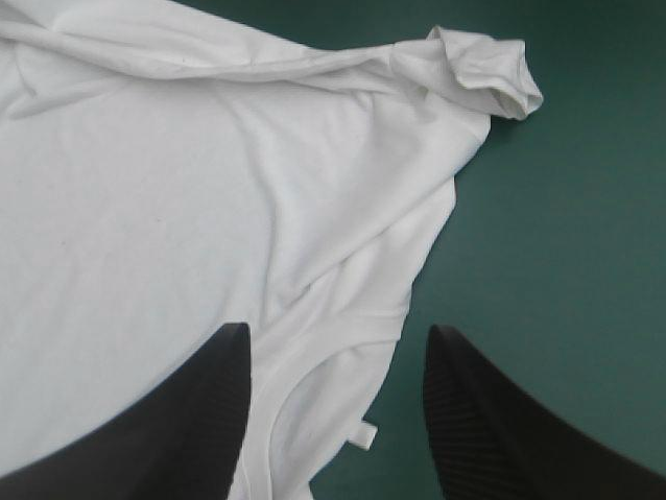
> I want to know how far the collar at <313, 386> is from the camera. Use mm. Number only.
367
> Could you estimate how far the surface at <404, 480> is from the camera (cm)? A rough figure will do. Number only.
35
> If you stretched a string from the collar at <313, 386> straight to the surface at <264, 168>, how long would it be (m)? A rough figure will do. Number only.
0.17
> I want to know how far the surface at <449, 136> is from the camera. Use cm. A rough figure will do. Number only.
37
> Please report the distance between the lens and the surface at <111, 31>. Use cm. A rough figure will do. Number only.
43
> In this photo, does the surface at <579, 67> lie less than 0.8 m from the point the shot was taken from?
yep
